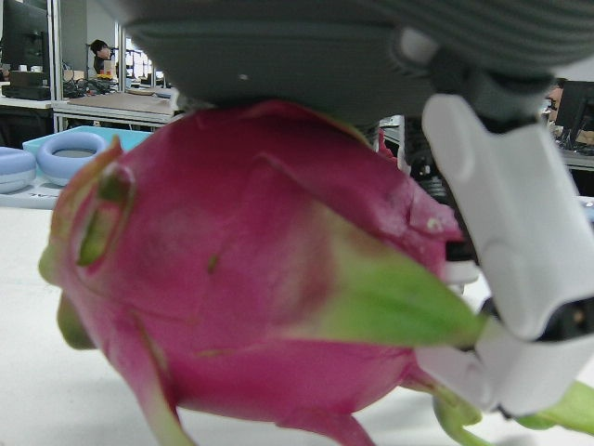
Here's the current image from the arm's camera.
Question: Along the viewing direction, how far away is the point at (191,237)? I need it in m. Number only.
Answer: 0.085

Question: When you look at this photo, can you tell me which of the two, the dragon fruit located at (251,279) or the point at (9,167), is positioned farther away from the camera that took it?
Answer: point at (9,167)

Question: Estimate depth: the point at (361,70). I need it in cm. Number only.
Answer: 8.3

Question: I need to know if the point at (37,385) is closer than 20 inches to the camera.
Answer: Yes.

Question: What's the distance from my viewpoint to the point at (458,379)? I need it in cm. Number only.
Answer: 8.8

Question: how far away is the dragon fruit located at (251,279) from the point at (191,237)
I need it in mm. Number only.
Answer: 15

